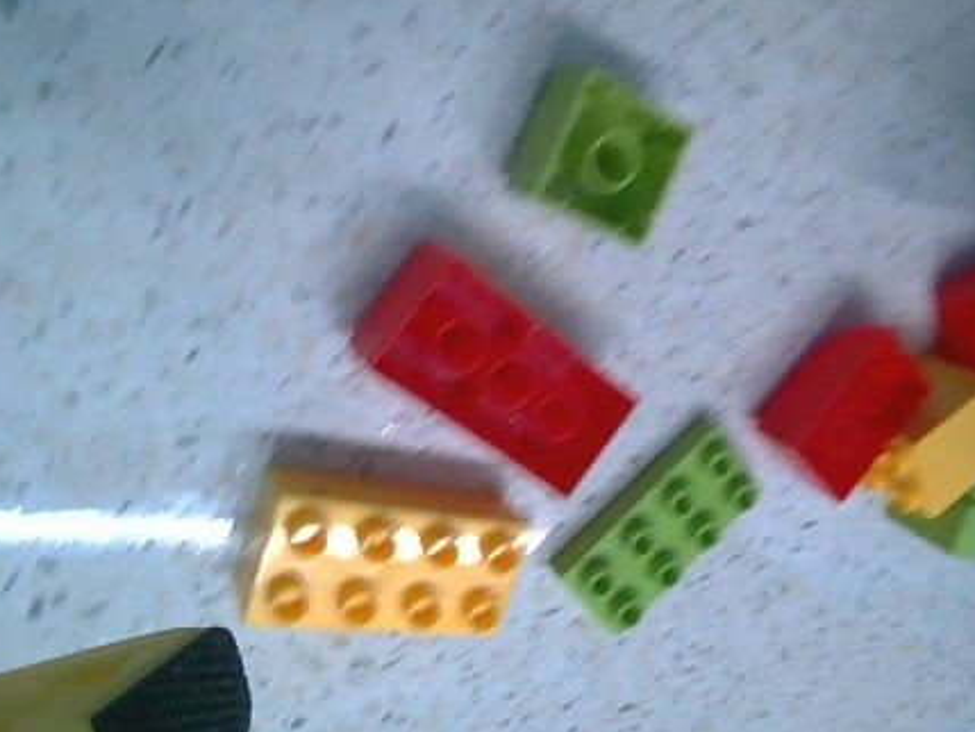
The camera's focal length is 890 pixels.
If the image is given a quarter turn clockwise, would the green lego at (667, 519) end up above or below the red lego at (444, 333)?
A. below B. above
A
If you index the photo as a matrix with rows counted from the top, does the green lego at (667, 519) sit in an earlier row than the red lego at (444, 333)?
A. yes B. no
B
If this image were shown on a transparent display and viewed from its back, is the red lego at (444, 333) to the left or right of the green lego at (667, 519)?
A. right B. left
A
